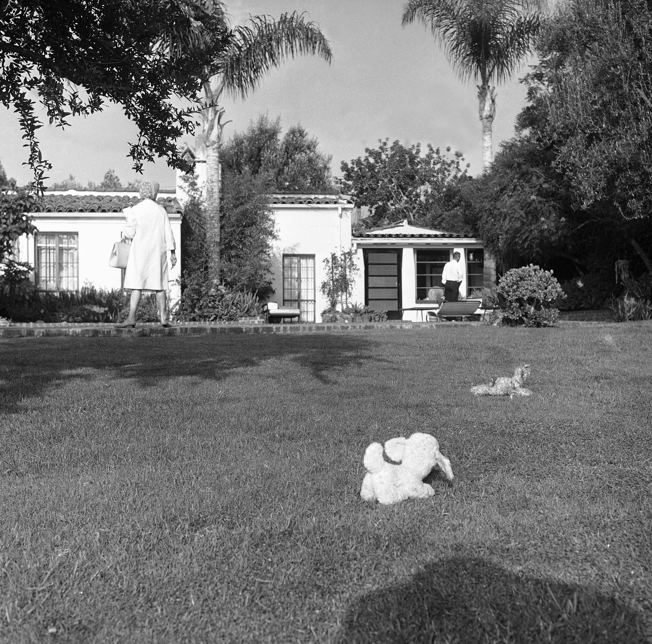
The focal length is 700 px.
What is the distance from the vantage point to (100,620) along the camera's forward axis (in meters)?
2.08

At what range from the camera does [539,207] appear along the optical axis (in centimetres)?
1905

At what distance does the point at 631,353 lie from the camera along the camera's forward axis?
26.7 feet

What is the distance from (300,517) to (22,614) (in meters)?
1.10

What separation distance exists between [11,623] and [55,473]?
1.52m

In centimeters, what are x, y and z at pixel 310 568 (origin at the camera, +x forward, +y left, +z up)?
(240, 5, -85)

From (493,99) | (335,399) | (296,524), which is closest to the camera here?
(296,524)

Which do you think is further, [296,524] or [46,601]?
[296,524]

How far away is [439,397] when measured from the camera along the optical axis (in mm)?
5480

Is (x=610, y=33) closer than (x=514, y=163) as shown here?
Yes

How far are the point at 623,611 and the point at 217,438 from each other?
2607mm

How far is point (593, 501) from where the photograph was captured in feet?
10.00

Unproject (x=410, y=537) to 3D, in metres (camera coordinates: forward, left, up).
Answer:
(2.64, -0.32, -0.82)

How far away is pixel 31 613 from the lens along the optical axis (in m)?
2.12

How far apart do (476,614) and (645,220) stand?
1792 cm

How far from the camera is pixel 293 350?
328 inches

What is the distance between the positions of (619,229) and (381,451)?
58.5ft

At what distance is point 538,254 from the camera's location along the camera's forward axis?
21.5m

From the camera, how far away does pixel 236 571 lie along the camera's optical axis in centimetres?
237

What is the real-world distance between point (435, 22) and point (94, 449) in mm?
22068

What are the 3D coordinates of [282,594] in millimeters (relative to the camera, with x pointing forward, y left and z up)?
(2221, 137, -872)

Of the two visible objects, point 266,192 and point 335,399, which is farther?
point 266,192

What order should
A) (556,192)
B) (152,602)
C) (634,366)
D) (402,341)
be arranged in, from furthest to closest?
(556,192), (402,341), (634,366), (152,602)
